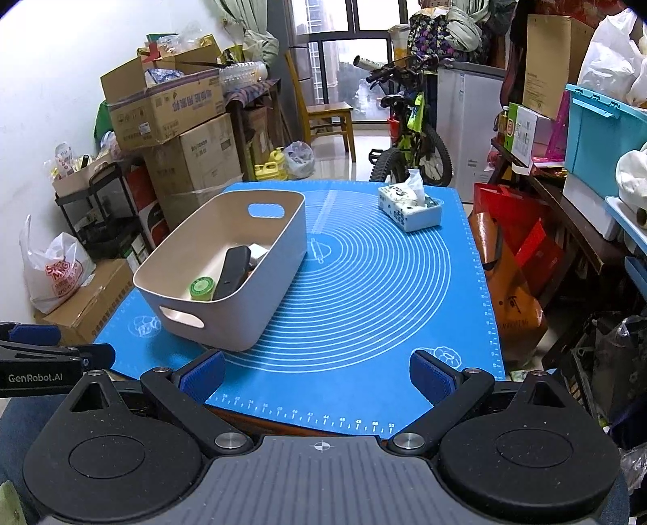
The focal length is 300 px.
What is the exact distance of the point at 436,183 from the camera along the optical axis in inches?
62.74

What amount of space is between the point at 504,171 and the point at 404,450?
1451mm

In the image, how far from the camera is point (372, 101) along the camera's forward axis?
9.404ft

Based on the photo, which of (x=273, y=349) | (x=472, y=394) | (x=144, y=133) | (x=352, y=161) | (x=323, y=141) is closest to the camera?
(x=472, y=394)

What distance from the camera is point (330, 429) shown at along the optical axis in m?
0.324

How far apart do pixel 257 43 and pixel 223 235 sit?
5.572ft

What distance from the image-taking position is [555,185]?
2.469 feet

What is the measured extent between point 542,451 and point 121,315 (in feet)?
2.084

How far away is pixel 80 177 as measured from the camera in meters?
0.828

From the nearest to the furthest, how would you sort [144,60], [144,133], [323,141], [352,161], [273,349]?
[273,349] < [144,133] < [144,60] < [352,161] < [323,141]

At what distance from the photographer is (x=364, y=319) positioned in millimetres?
448

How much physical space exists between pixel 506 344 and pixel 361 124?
2947 mm

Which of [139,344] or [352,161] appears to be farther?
[352,161]

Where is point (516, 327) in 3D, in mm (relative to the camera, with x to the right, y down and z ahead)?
(547, 122, 721)

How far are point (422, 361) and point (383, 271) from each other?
415mm

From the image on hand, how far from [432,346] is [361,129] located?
3157 millimetres

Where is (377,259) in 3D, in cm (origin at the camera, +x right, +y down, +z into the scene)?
(10.1, -4.5, 55.1)

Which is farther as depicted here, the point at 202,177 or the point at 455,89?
the point at 455,89

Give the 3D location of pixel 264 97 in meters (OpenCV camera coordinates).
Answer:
(-0.366, -1.180, 1.622)

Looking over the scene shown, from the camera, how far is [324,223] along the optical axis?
661mm

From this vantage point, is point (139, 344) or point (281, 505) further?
point (139, 344)

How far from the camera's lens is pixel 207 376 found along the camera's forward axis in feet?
0.366

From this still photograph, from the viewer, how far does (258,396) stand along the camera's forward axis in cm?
36.5
